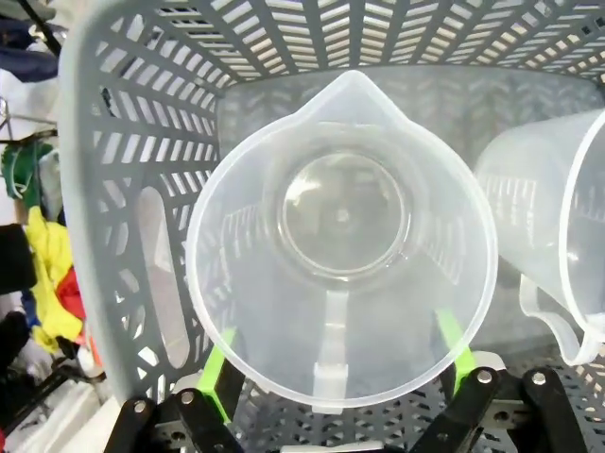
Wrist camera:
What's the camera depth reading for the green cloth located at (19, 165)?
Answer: approx. 99.1 cm
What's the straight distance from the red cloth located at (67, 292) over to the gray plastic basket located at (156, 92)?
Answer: approx. 119.9 cm
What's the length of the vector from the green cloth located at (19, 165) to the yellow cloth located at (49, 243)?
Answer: approx. 35.7 cm
